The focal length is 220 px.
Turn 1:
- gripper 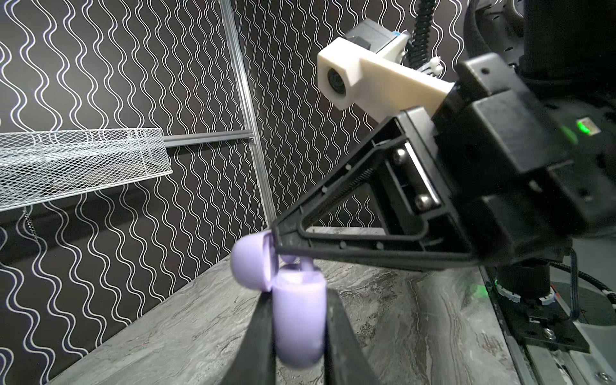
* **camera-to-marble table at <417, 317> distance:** 37 centimeters
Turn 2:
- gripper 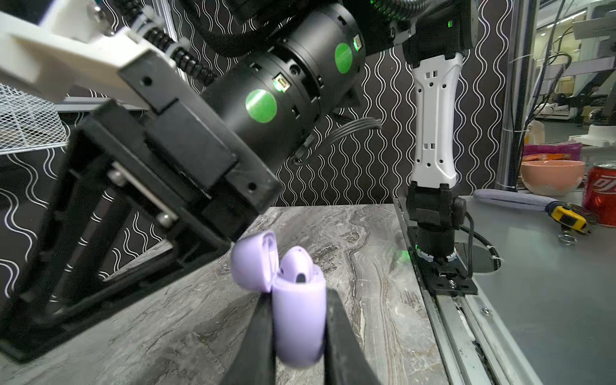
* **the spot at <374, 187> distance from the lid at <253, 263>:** 71 centimeters
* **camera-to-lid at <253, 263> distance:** 8 centimeters
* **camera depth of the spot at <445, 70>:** 32 centimeters
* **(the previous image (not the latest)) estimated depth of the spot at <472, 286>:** 41 centimeters
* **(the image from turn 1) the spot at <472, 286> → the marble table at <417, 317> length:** 13 centimeters
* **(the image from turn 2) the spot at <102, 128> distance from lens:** 7 centimeters
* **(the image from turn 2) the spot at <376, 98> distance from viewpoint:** 65 centimeters
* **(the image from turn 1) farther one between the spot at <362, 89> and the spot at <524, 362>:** the spot at <524, 362>
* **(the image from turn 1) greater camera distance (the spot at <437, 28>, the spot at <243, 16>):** the spot at <243, 16>
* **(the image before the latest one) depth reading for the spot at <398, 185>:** 10 centimeters
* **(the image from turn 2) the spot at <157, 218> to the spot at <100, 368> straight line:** 42 centimeters
